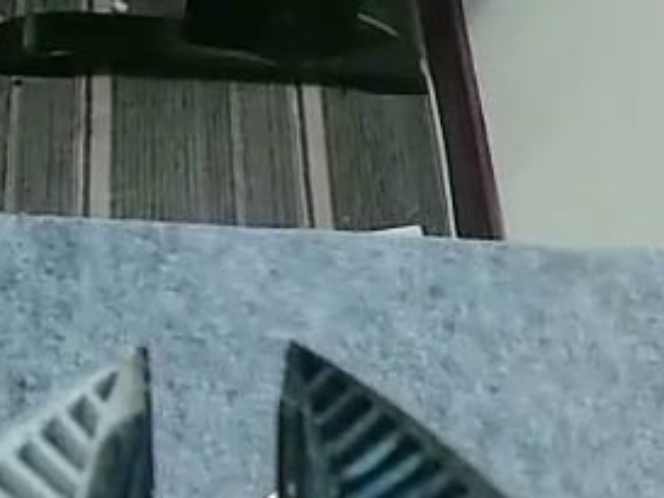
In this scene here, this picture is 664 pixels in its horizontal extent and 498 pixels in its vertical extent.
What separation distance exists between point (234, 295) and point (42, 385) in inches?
2.18

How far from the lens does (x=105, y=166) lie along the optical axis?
45.61 inches

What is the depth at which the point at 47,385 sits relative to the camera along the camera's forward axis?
10.67 inches

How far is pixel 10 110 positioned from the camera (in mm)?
1162

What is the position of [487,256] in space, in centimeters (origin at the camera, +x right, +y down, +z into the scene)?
(4.5, 0.2, 31.9)

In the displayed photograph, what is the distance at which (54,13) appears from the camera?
3.959 ft

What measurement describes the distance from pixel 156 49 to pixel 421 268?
96.6cm

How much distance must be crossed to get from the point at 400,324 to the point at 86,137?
0.924 meters

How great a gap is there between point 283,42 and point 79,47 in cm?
23.6

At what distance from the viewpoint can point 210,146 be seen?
1196mm

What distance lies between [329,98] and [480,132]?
177mm

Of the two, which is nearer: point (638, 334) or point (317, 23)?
point (638, 334)

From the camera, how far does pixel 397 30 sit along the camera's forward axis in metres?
1.332

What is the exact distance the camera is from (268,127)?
1222 millimetres

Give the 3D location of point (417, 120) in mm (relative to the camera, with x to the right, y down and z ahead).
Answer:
(98, -148, 1269)

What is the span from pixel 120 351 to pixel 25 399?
1.04 inches

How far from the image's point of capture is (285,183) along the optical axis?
119.8 centimetres

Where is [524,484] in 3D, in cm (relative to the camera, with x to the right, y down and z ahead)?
(5.1, 6.2, 29.1)

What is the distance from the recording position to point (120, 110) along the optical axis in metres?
1.189
